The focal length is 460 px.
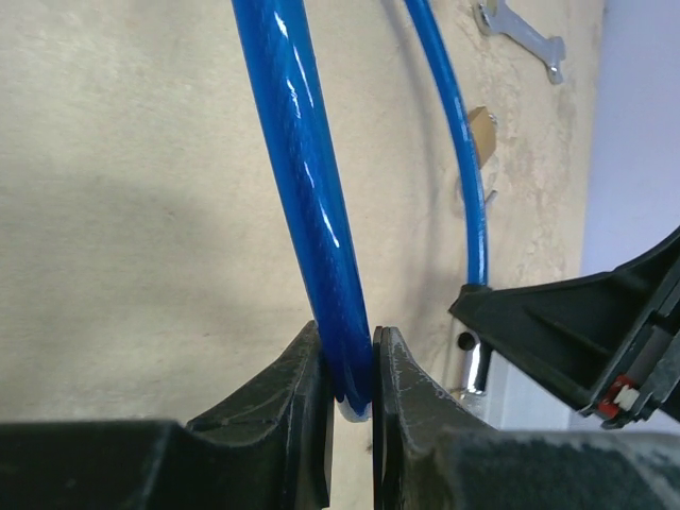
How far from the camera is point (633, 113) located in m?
0.649

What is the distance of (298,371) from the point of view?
9.9 centimetres

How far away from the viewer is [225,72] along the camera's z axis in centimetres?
18.1

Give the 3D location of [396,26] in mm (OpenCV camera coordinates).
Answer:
(33, -132, 262)

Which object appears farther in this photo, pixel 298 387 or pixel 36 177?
pixel 36 177

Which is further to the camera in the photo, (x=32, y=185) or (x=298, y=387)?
(x=32, y=185)

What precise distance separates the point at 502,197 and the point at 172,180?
0.306 metres

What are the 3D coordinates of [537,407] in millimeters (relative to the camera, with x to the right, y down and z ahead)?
(173, 134, 384)

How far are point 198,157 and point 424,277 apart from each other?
17.6 centimetres

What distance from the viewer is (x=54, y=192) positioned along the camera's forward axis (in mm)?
141

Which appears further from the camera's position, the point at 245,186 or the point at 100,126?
the point at 245,186

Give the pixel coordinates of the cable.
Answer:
(311, 213)

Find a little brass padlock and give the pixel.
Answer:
[481,132]

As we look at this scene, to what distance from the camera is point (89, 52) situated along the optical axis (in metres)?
0.145

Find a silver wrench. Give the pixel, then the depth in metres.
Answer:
(524, 36), 0.400 metres

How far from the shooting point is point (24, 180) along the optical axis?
0.135 m

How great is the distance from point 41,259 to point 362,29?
0.184 metres

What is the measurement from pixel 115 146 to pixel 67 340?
2.45 inches

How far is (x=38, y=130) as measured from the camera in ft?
0.450

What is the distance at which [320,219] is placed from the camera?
0.085 meters
